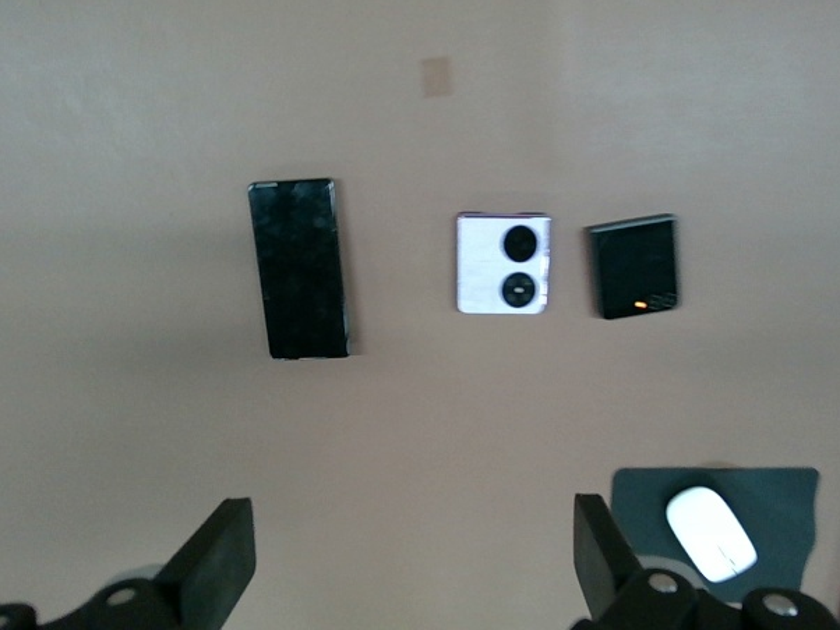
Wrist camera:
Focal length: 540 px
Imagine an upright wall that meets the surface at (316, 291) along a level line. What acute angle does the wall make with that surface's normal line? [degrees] 1 degree
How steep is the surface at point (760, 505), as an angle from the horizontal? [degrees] 1 degree
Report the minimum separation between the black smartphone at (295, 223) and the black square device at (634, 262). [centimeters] 20.9 centimetres
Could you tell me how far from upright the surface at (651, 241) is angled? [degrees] 90 degrees
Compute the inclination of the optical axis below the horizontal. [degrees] 74 degrees
